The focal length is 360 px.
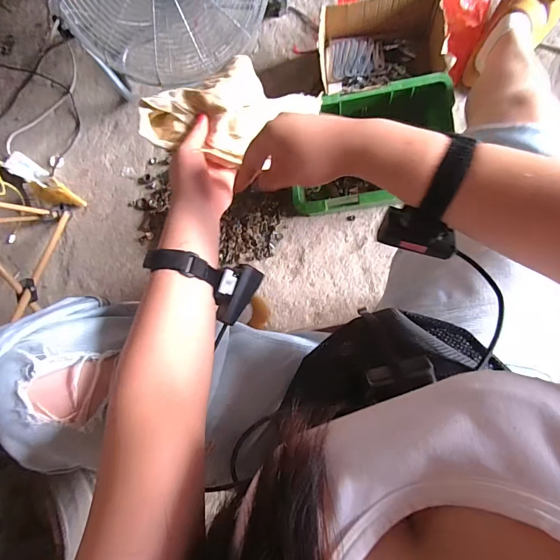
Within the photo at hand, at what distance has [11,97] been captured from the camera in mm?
1099

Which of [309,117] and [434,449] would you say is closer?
[434,449]

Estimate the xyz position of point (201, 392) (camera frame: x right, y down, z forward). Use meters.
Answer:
(-0.073, 0.105, 0.336)

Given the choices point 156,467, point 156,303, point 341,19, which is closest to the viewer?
point 156,467

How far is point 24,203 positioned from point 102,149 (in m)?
0.266

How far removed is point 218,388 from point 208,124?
30.6cm

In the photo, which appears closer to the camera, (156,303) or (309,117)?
(309,117)

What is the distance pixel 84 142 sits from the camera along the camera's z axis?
3.419 feet

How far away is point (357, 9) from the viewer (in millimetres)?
815

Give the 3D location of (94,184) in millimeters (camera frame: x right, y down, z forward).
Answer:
(-527, -270, 1025)

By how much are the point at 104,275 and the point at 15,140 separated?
0.499 meters

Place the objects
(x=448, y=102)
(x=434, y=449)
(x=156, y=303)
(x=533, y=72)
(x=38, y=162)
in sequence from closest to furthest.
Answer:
1. (x=434, y=449)
2. (x=156, y=303)
3. (x=533, y=72)
4. (x=448, y=102)
5. (x=38, y=162)

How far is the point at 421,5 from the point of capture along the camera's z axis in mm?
800

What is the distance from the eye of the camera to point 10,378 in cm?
34.2

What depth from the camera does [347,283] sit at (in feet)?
2.906

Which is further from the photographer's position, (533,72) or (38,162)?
(38,162)

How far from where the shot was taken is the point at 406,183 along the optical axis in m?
0.301

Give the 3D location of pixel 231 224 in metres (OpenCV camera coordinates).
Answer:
(-0.122, -0.140, 0.907)

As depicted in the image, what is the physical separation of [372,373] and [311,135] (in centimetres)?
21.0

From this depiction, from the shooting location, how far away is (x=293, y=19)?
96.3 centimetres

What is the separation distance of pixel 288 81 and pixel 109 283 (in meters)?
0.726

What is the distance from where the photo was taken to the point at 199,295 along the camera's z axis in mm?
372

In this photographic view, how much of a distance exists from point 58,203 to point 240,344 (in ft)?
2.782
